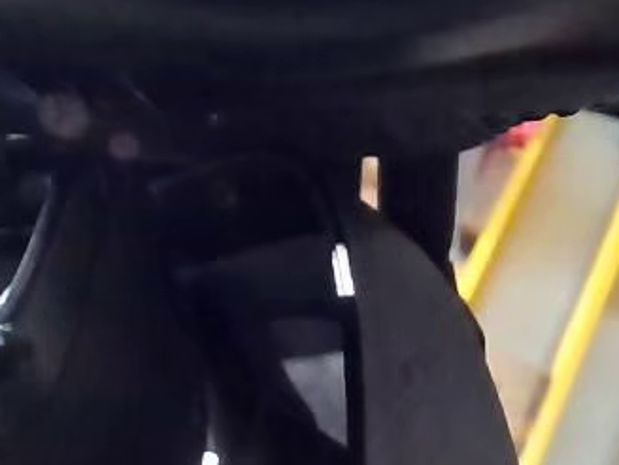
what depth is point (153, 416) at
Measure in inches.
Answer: 2.6
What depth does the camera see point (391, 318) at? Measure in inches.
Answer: 2.7
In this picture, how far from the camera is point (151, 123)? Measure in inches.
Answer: 2.3
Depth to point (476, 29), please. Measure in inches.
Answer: 2.2
